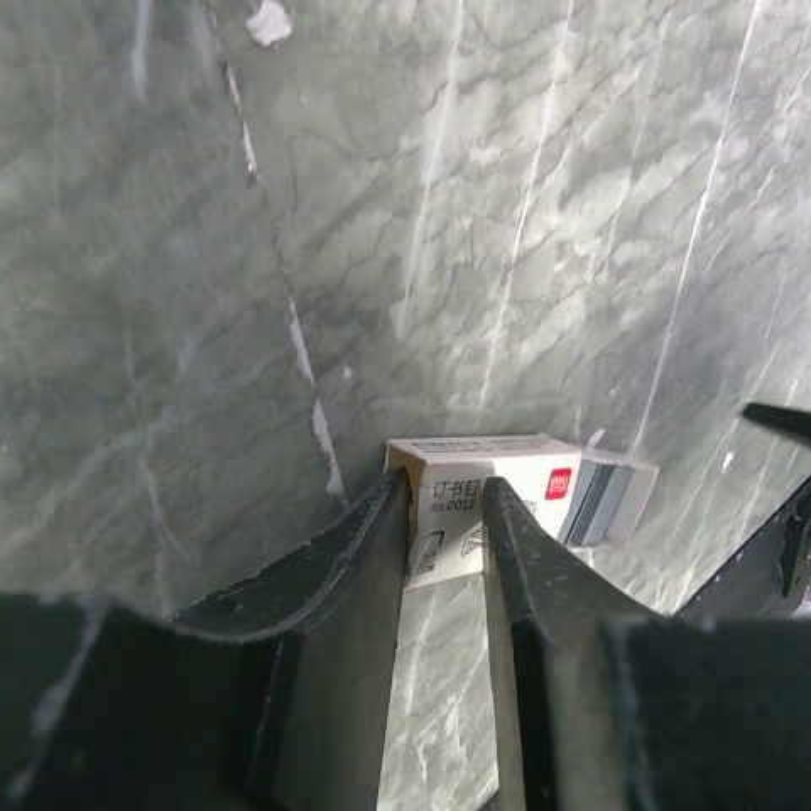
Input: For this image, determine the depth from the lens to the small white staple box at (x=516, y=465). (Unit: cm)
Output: 16
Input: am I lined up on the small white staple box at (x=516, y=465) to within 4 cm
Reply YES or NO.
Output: YES
